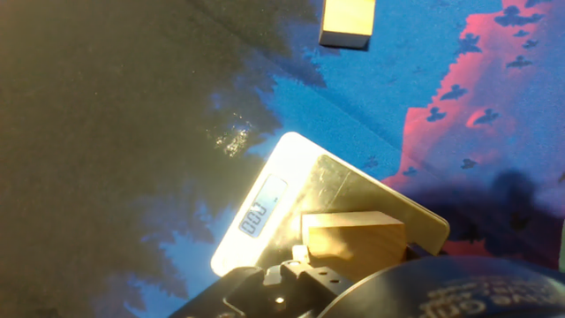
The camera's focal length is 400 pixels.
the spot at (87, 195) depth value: 270 millimetres
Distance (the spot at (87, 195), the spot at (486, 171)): 272 millimetres
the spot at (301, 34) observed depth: 274 millimetres
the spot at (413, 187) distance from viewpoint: 274 millimetres
